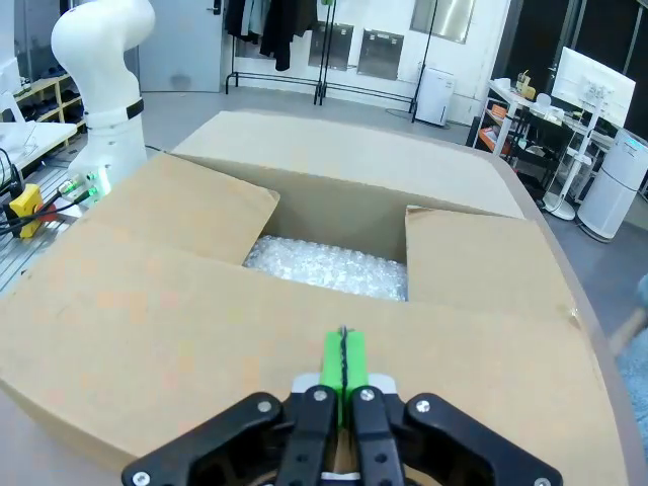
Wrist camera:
In three-dimensional space, how far apart are the bubble-wrapped clocks at (329, 267) and the spot at (326, 22)?
A: 189.3 centimetres
B: 388.3 centimetres
C: 92.3 centimetres
D: 45.0 centimetres
B
In three-dimensional space, how far apart are the box at (152, 304) and the spot at (378, 430)?
A: 12.6 centimetres
B: 6.5 centimetres
A
In three-dimensional space, how far apart are the spot at (332, 31) and the spot at (491, 323)?
A: 88.9 centimetres
B: 42.0 centimetres
C: 398.6 centimetres
D: 188.3 centimetres
C
In three-dimensional space, how far apart are the spot at (441, 418) and the spot at (81, 285)?
A: 17.8 centimetres
B: 10.9 centimetres
A
What's the camera's distance to the spot at (154, 122)?
A: 286.0 centimetres
B: 593.0 centimetres
A
How much distance separates the camera from the box at (152, 304)?
A: 16.2 centimetres
B: 8.2 centimetres
C: 11.5 centimetres
D: 22.9 centimetres
A
What's the z-distance of the bubble-wrapped clocks at (329, 267) from the camera?
A: 26.1 centimetres
B: 36.9 centimetres
A
